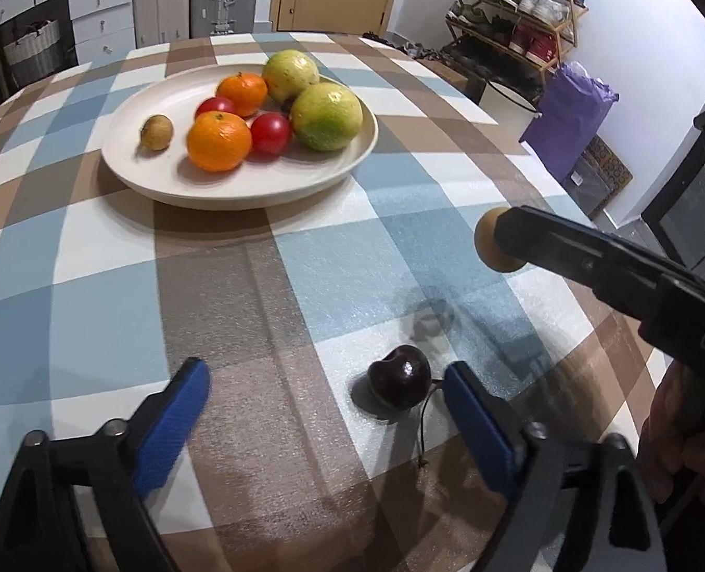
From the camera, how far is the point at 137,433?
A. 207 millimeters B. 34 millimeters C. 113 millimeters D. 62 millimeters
D
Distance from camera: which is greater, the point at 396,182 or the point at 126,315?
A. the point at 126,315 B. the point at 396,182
B
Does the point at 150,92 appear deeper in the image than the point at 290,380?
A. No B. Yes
B
